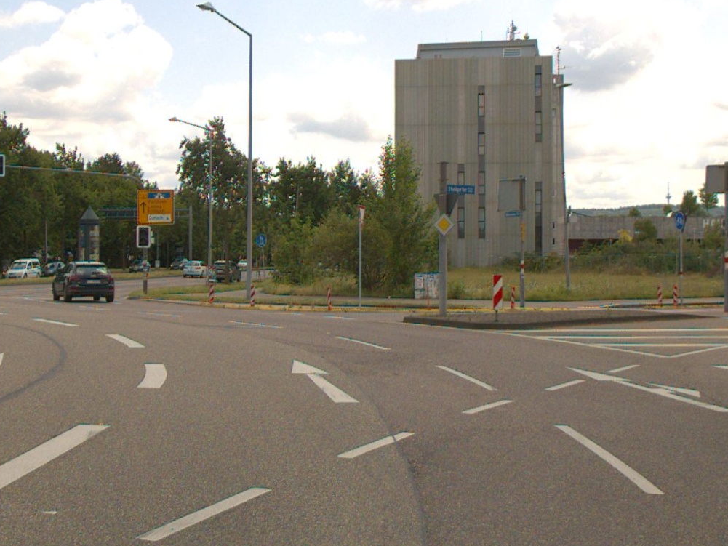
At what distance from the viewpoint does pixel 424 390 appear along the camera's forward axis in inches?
510

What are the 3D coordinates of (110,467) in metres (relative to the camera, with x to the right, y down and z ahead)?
(-1.68, 1.22, 7.72)

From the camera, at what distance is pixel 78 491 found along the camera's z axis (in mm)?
7002

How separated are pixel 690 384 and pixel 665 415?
3334 mm

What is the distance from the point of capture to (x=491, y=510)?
688 centimetres

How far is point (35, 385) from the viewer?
12285mm

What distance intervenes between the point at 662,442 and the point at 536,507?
9.60 feet

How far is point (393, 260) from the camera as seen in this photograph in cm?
4971

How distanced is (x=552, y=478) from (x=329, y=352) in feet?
32.1

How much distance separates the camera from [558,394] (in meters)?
12.9

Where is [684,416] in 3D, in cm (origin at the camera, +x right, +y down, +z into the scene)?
(302, 129, 1140)

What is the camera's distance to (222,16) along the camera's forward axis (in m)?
42.4

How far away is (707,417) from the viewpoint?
11.2m

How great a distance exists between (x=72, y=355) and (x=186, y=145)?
60873 millimetres

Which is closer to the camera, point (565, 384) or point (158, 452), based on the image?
point (158, 452)

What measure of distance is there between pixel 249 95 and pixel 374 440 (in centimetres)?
3549

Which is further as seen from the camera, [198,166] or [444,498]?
[198,166]

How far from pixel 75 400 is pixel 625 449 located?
16.7ft

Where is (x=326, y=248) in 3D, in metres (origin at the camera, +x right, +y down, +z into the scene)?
(-1.63, -1.02, 51.42)

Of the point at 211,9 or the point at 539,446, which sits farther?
the point at 211,9

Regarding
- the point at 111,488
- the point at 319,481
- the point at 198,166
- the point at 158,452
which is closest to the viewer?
the point at 111,488

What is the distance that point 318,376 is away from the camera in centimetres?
1416

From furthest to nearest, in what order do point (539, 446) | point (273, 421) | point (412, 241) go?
point (412, 241)
point (273, 421)
point (539, 446)
